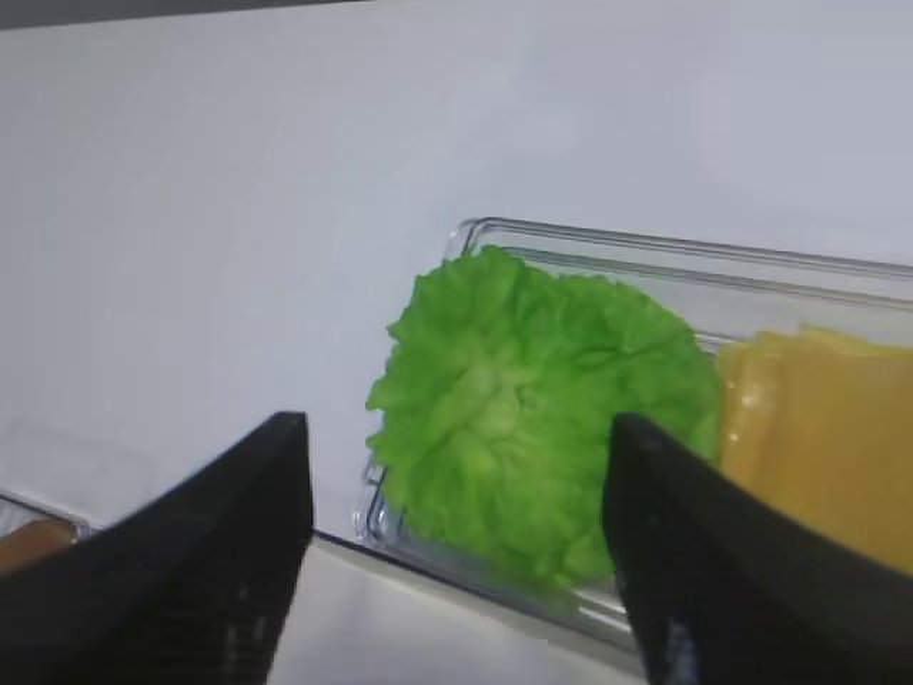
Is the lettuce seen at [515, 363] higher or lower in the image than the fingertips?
higher
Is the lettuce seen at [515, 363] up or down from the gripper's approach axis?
down
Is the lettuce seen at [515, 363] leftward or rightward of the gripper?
right
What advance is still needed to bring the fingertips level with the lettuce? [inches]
6
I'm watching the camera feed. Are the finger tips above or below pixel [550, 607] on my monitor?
above
